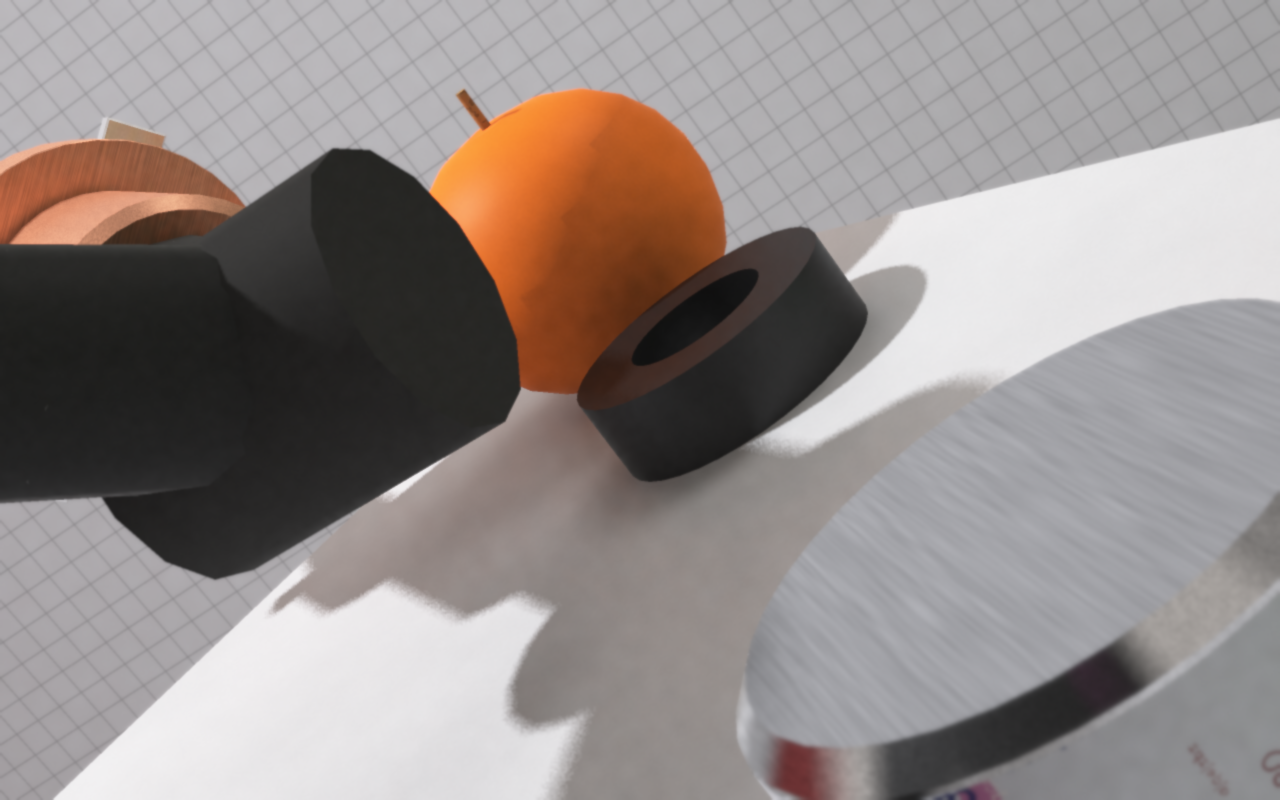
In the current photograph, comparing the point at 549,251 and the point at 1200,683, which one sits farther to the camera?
the point at 549,251

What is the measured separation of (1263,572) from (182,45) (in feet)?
8.349

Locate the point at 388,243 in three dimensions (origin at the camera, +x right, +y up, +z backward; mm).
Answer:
(-43, 27, -395)

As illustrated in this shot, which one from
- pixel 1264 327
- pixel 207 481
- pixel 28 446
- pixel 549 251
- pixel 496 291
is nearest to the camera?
pixel 1264 327

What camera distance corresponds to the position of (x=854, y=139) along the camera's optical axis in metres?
2.653

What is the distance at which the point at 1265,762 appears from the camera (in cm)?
22.5

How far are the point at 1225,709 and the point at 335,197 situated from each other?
20.7 cm

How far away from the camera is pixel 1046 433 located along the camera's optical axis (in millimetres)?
274

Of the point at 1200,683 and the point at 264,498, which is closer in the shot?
the point at 1200,683

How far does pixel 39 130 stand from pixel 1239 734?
2626 millimetres

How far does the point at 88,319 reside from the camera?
0.367 metres

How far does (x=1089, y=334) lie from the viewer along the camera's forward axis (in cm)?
38.7

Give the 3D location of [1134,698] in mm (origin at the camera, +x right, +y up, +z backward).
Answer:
(48, -29, -221)

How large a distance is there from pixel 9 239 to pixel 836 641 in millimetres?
318

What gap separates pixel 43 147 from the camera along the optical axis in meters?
0.538

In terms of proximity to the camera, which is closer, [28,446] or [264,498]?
[28,446]

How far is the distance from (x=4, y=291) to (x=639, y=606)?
12.5 cm

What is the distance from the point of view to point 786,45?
2617 millimetres

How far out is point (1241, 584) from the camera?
223 mm

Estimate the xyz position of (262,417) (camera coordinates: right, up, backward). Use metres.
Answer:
(-0.063, -0.003, -0.382)

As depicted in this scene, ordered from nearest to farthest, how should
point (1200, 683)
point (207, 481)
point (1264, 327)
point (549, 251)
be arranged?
point (1200, 683) < point (1264, 327) < point (207, 481) < point (549, 251)

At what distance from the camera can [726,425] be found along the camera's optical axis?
44.8cm

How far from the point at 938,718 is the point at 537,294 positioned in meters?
0.279
